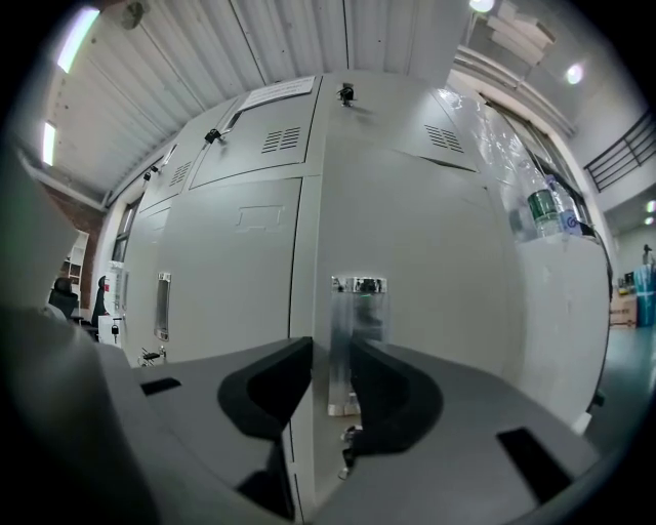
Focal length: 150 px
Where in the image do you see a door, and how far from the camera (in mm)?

(431,278), 152mm

